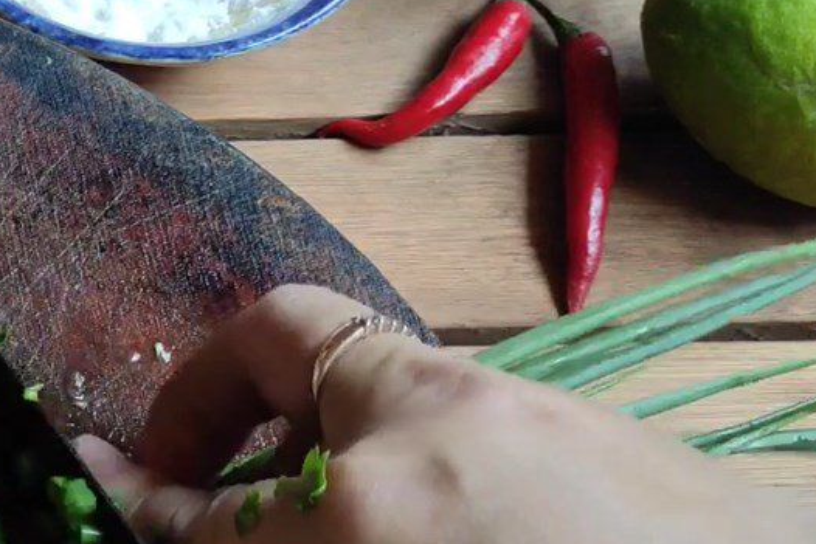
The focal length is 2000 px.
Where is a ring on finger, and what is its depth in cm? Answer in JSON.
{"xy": [349, 341], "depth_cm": 34.7}
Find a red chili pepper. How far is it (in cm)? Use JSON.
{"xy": [587, 152], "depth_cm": 48.2}
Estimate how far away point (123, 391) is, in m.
0.404
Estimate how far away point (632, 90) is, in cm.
50.6
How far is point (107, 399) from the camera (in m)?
0.404
